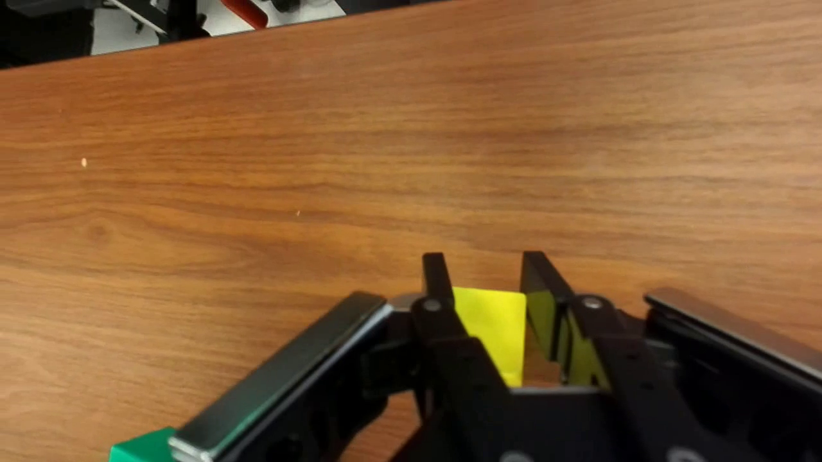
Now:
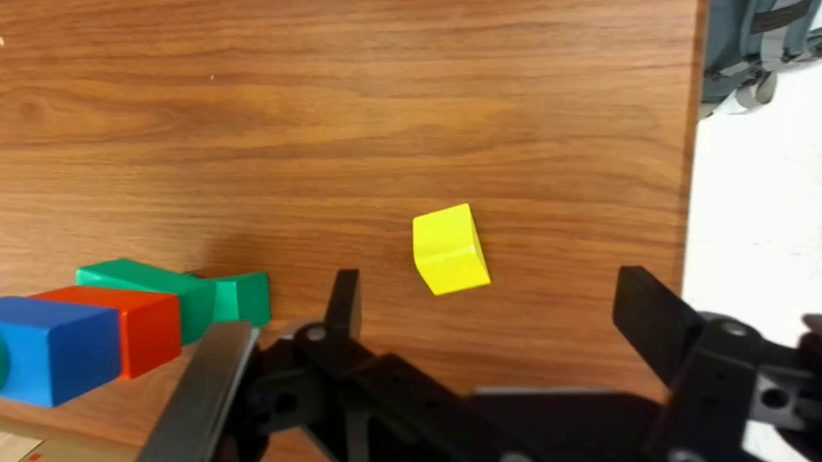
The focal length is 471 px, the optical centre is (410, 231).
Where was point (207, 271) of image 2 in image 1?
hidden
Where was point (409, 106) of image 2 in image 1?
hidden
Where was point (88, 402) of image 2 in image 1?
out of view
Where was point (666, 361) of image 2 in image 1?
on the gripper
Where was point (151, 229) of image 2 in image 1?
[204, 381]
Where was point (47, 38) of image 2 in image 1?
[129, 162]
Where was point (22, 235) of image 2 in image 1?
[60, 371]
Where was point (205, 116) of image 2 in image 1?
[285, 256]
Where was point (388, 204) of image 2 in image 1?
hidden
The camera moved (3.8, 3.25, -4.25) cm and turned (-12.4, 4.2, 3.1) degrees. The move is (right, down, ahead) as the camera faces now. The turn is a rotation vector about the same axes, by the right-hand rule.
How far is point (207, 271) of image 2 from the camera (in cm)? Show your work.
Same point in image 1: hidden, so can't triangulate
Depth ~ 28.9 cm
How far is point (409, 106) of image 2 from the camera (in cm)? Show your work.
Same point in image 1: hidden, so can't triangulate
Depth ~ 24.4 cm
